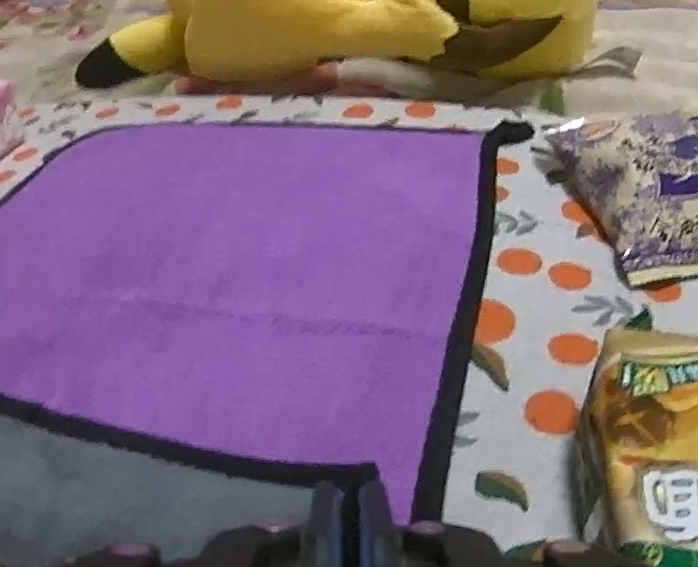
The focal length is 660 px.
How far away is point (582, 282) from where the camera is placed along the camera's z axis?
0.927ft

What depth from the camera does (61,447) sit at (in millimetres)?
210

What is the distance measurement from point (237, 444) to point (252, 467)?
2.1 centimetres

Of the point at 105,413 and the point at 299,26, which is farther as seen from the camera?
the point at 299,26

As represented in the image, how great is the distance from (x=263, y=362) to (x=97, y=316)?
0.283 ft

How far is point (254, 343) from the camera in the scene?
0.258 metres

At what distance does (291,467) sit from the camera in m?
0.200

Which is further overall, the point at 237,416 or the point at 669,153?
the point at 669,153

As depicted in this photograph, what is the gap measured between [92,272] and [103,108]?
0.851 feet

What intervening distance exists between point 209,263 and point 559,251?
0.541ft

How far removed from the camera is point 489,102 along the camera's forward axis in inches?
20.53

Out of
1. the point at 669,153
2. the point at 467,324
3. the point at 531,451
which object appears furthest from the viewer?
the point at 669,153

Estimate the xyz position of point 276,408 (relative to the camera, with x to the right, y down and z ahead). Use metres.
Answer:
(-0.026, 0.044, 0.230)

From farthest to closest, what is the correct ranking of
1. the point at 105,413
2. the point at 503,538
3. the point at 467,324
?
the point at 467,324 → the point at 105,413 → the point at 503,538

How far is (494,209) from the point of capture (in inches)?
13.13

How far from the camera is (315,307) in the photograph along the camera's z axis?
272mm

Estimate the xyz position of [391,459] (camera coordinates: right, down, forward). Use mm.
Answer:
(14, 57, 210)

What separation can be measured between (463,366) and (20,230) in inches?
10.34

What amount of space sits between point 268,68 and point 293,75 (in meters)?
0.029

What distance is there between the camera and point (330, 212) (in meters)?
0.333

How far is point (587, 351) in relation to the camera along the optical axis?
0.808 feet

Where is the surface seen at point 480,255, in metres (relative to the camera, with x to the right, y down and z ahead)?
(0.060, -0.013, 0.296)

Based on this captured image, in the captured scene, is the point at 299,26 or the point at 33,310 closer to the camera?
the point at 33,310
